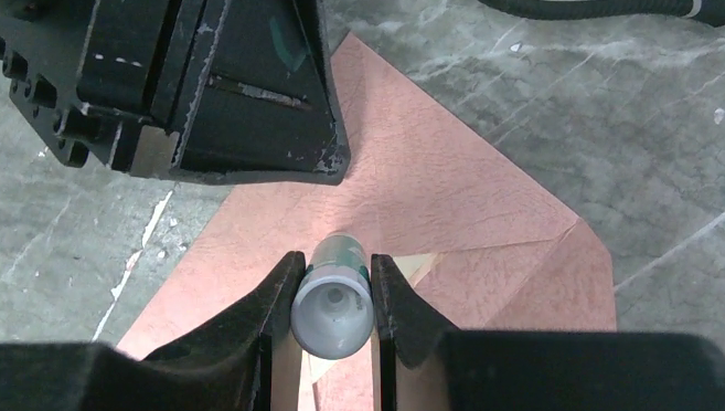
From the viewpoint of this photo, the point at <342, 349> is 118 mm away.
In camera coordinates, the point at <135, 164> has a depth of 93 mm.
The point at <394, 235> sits 182 mm from the camera.
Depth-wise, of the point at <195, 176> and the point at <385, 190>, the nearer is the point at <195, 176>.
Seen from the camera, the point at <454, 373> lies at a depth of 39 mm.
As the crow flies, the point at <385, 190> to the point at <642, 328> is 117 mm.
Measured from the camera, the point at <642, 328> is 189 mm away.
